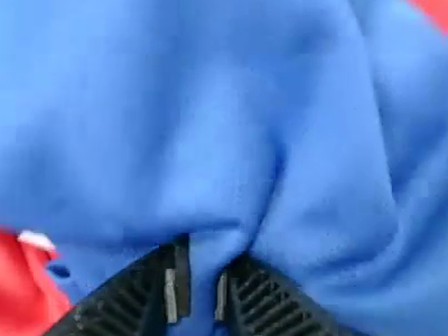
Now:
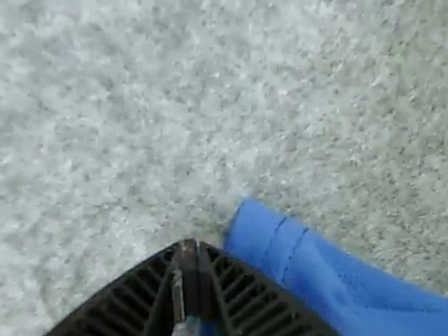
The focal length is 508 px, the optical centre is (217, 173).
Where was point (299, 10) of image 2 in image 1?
out of view
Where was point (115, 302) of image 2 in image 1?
on the gripper
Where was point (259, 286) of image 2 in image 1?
on the gripper
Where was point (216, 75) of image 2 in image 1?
out of view
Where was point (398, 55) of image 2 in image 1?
out of view
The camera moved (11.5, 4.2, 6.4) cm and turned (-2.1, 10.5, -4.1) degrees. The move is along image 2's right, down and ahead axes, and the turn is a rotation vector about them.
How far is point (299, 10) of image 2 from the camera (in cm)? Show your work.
Match in image 1: out of view, so can't triangulate
Estimated depth ~ 12.4 cm
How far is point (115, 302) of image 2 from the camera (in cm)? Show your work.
Match in image 1: it moves with the camera, so can't triangulate
Estimated depth ~ 10.2 cm
